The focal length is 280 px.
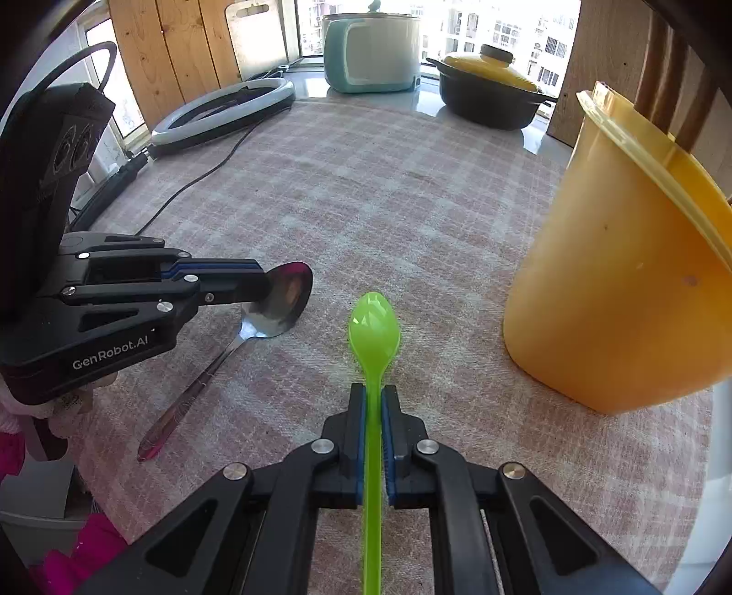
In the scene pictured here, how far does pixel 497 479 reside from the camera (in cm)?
6.6

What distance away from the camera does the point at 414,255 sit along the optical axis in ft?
0.608

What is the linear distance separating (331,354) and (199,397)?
8.5 cm

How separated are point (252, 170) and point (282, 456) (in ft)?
0.844

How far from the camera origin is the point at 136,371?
145 millimetres

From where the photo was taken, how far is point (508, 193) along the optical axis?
0.730 feet

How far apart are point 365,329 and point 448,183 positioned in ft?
0.566

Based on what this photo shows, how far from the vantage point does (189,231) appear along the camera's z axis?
202 millimetres

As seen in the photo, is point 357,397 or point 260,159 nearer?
point 357,397

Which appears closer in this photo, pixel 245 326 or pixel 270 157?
pixel 245 326

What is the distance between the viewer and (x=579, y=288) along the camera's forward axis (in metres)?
0.082

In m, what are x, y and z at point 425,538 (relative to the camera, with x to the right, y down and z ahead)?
(0.029, 0.110, 0.107)

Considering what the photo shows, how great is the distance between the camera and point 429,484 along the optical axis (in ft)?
0.226

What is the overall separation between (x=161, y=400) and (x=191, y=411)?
2.7 centimetres

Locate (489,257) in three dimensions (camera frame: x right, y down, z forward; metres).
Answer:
(0.087, -0.044, 0.186)

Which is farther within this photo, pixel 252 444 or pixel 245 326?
pixel 245 326

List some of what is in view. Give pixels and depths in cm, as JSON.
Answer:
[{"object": "green spoon", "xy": [374, 325], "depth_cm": 13.3}]

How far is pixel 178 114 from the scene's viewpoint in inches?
12.65
